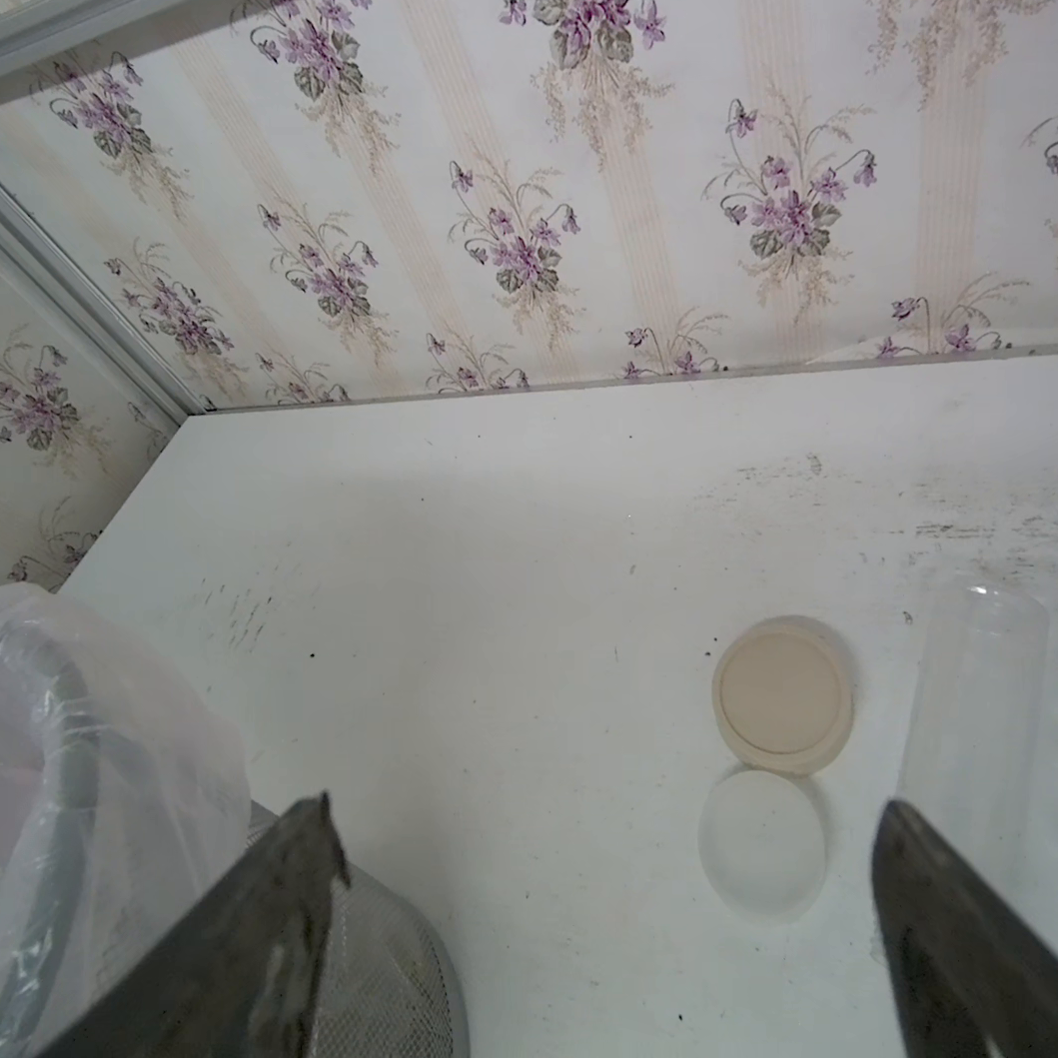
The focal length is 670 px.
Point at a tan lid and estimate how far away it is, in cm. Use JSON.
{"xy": [783, 694], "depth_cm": 40.3}
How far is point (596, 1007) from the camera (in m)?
0.340
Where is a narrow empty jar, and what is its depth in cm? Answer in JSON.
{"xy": [971, 721], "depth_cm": 37.0}
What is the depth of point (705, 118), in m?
0.505
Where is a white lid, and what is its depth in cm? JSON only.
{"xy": [763, 846], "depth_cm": 36.2}
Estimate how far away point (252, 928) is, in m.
0.075
